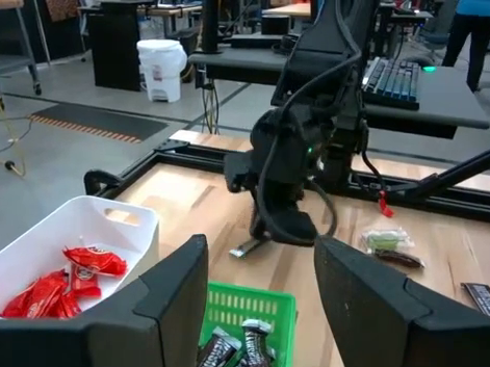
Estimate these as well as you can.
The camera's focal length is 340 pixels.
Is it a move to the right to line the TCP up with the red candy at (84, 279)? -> no
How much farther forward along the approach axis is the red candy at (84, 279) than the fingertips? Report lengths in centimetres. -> around 26.2 centimetres
